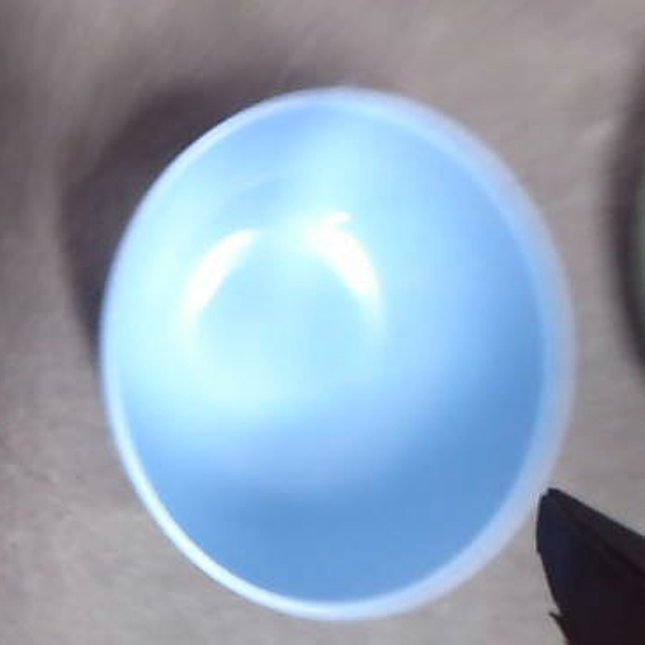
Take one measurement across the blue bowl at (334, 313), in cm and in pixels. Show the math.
Real span ≈ 14.1 cm
Edges: (335, 89), (335, 617)
Span in pixels = 617 - 89 = 528 px
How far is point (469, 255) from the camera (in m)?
0.248
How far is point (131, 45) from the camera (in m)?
0.253
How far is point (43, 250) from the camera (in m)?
0.241
